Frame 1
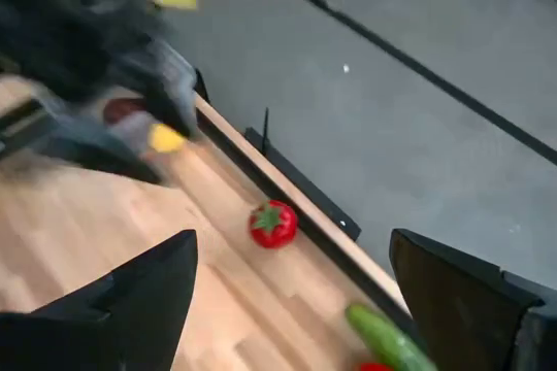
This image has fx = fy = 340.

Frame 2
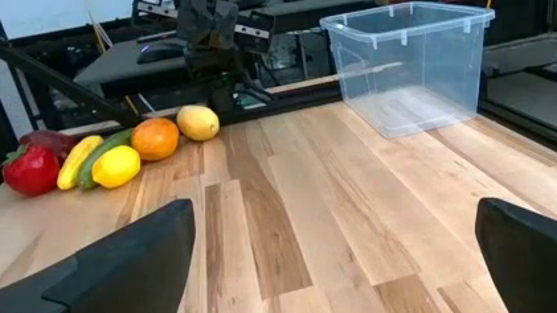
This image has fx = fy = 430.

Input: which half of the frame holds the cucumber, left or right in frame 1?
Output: right
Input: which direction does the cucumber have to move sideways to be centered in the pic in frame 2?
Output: right
